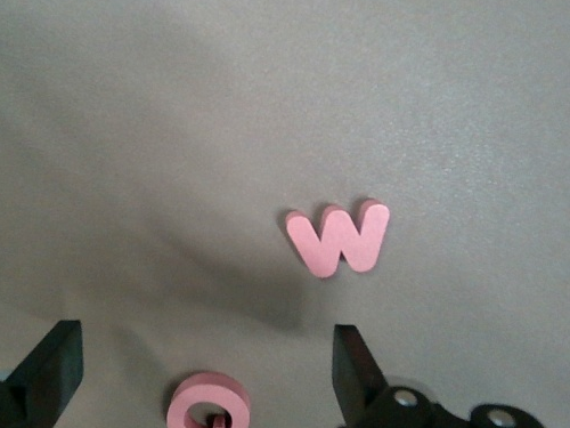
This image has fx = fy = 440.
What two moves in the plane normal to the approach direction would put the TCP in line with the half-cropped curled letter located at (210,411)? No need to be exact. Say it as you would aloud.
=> zero centimetres to the right, three centimetres down
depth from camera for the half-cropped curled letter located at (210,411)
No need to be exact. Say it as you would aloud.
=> seventeen centimetres
